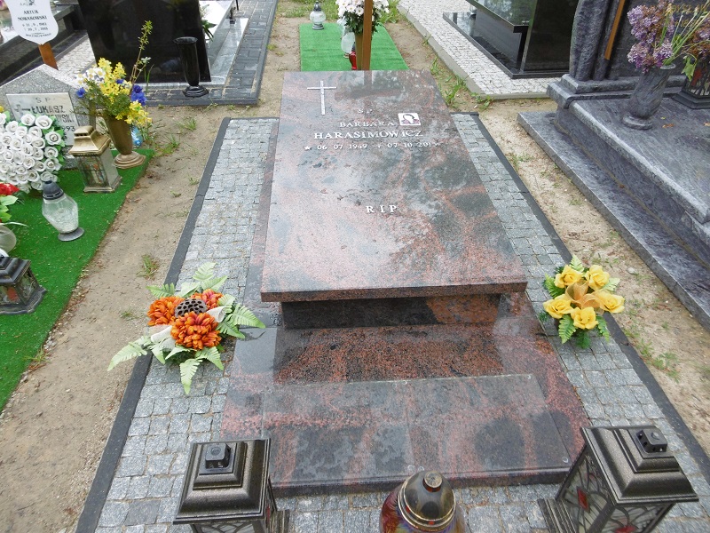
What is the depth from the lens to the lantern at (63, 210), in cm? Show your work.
Opposite edges: (42, 184), (79, 238)
Physical span parallel to the image plane ≈ 27.6 cm
Span in the image = √((79 − 42)² + (238 − 184)²) = 65 px
Focal length ≈ 490 px
Distance from the camera = focal length × physical span / span in the image = 490 × 27.6 / 65 = 208.1 cm
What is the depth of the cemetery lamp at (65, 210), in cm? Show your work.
Opposite edges: (43, 183), (79, 237)
Physical span parallel to the image plane ≈ 27.8 cm
Span in the image = √((79 − 43)² + (237 − 183)²) = 65 px
Distance from the camera = focal length × physical span / span in the image = 490 × 27.8 / 65 = 209.6 cm
